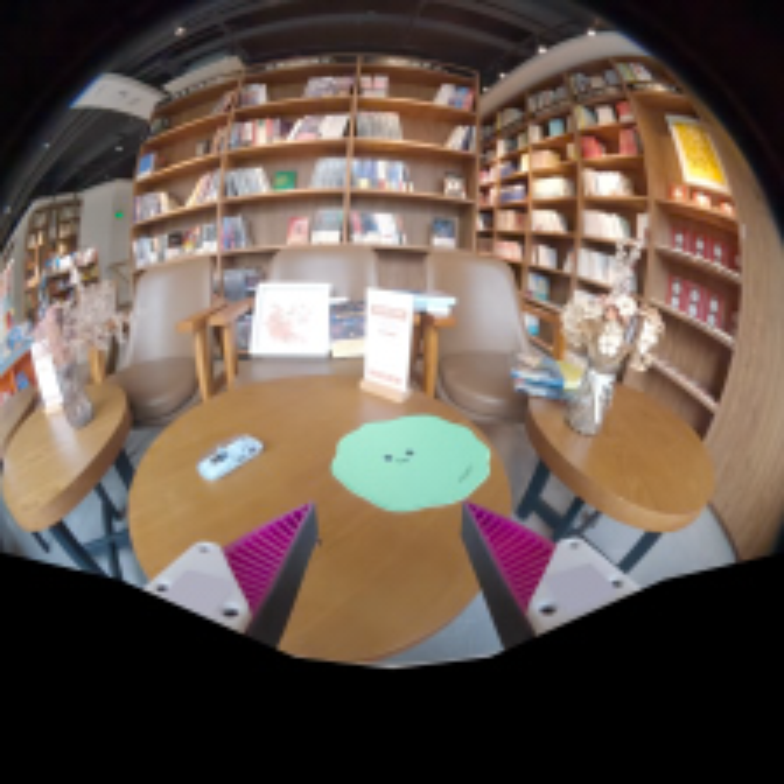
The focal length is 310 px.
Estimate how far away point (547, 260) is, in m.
2.59
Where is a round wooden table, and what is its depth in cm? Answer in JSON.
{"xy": [351, 526], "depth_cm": 34.5}
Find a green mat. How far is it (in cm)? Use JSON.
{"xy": [411, 460], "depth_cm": 46.4}
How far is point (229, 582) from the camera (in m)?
0.07
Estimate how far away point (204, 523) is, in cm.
30.9
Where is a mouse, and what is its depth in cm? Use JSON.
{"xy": [232, 456], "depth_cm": 41.1}
